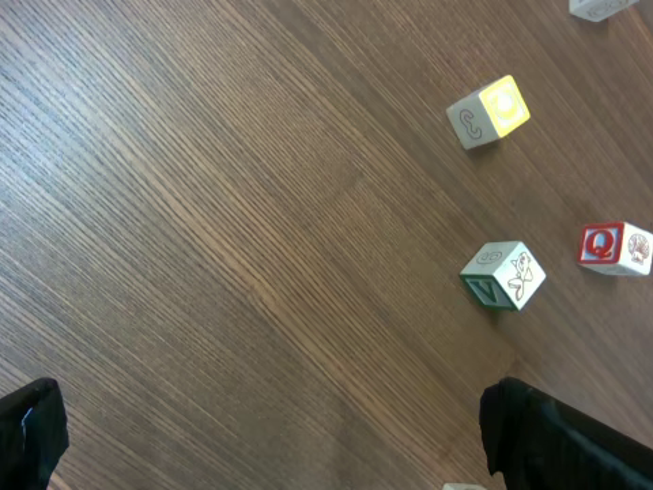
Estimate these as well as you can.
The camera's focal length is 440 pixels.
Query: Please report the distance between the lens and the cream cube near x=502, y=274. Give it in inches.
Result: It's 10.1 in away.
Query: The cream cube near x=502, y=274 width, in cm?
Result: roughly 4.0 cm
